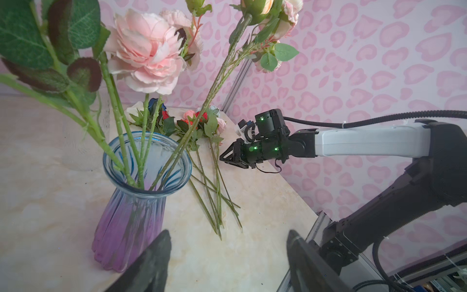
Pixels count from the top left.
**Would the vase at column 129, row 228 need a longer hook than the pale pink flower at column 143, row 43 to pull it in to the camera?**
yes

**If both were identical tools, which would look smaller to this wrist camera, the vase or the pale pink flower at column 143, row 43?**
the vase

**To retreat from the vase, should a gripper at the image's centre head right or left in the picture?**
right

